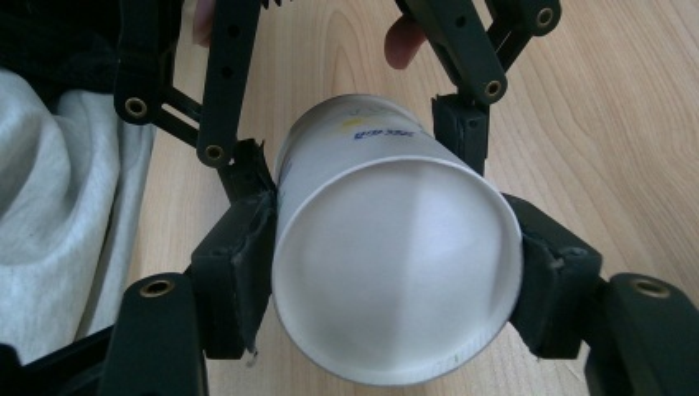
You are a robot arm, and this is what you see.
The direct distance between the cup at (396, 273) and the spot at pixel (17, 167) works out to 225 mm.
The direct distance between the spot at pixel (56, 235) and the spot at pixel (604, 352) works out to 236 mm.
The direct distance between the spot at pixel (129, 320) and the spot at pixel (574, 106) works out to 234 mm.
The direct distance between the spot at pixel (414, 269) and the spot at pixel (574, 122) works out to 180 mm.
